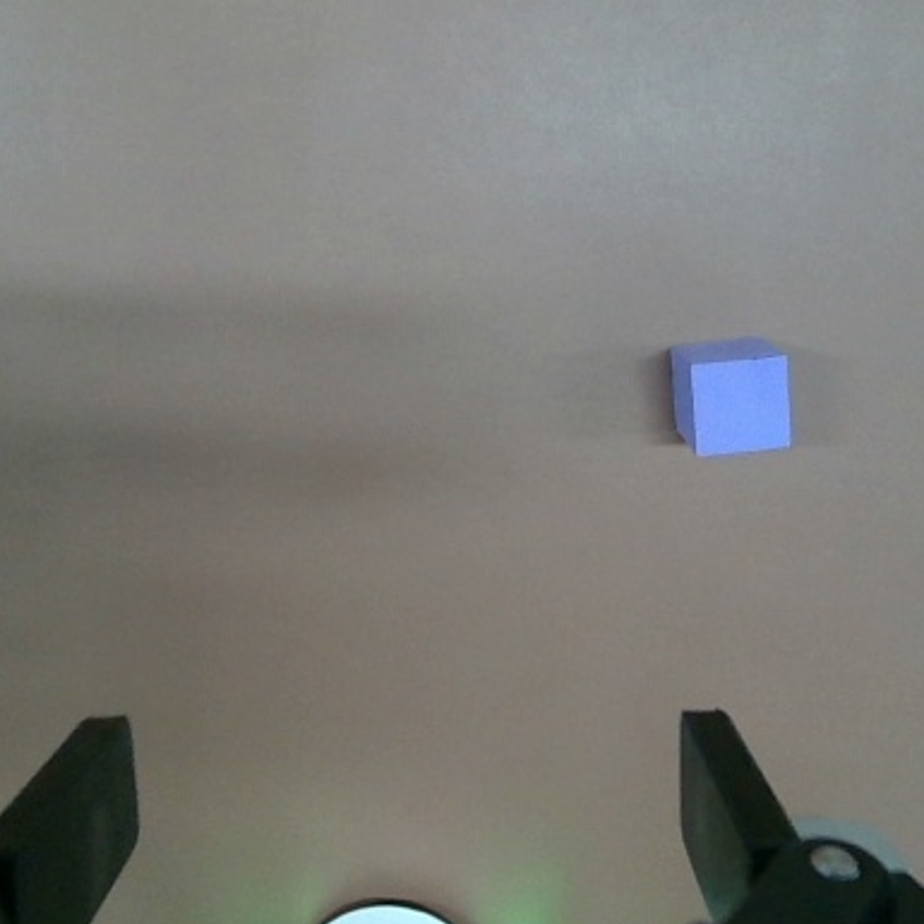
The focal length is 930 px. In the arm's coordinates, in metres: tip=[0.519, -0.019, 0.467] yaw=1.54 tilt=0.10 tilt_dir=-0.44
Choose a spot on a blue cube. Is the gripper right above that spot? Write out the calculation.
Blue cube: pixel (730, 382)
Where the gripper would land: (475, 332)
Error right in the image ≈ 0.158 m
Error up in the image ≈ -0.024 m
Image right, in the arm's axes = (cos(yaw), sin(yaw)) = (cos(1.54), sin(1.54)) = (0.031, 1.000)
Image up, in the arm's axes = (-sin(yaw), cos(yaw)) = (-1.000, 0.031)
Move = error right × image right + error up × image up = 0.158 × (0.031, 1.000) + (-0.024) × (-1.000, 0.031) = (0.029, 0.157) m
New position = tip + move = (0.519, -0.019) + (0.029, 0.157) = (0.548, 0.138) m
Length of the move = √(0.029² + 0.157²) = 0.160 m
Lined up (within 0.02 m)? 0.160 ≥ 0.02, so no
